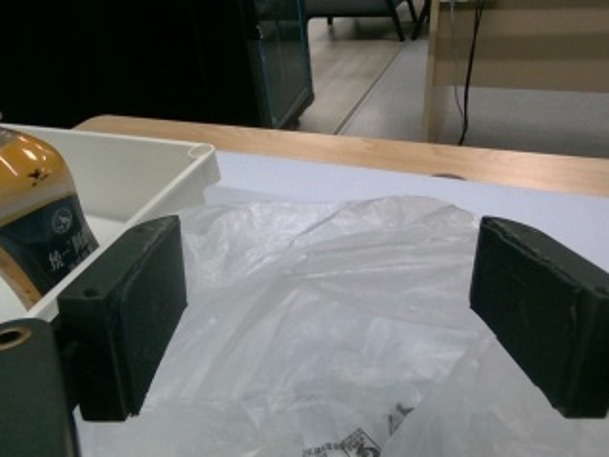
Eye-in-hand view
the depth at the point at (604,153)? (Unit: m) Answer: 1.575
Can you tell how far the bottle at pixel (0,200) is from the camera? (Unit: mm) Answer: 182
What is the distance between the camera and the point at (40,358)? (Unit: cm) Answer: 5.9
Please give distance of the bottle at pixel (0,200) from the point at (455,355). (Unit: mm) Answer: 237
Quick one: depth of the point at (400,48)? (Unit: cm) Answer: 283.2
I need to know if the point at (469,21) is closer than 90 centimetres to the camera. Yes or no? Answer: No.
